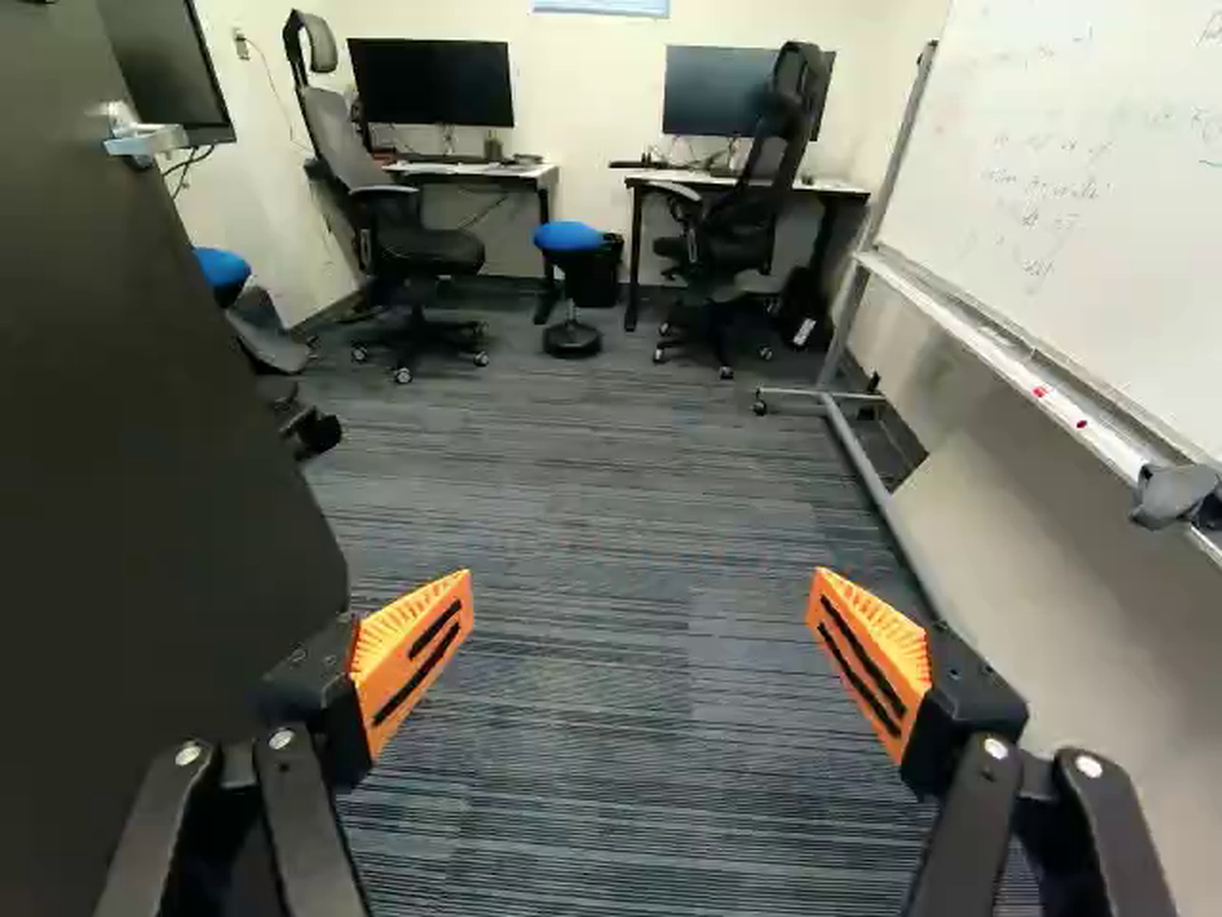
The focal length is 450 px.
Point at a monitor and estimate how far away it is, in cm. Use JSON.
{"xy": [413, 81], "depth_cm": 232.0}
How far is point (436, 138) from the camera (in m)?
2.639
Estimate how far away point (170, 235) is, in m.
0.715
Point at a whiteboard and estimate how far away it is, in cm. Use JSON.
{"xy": [1058, 190], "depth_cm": 85.4}
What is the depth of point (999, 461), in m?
1.135
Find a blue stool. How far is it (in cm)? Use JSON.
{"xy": [569, 247], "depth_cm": 203.9}
